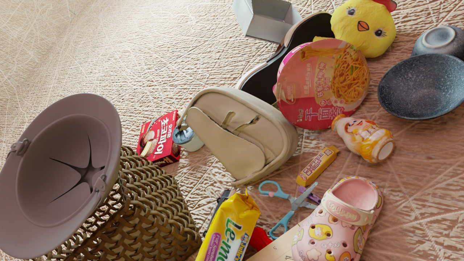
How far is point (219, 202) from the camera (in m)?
0.649
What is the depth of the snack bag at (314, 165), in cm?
62.2
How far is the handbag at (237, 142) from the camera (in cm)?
66.4
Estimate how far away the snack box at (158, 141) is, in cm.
92.4
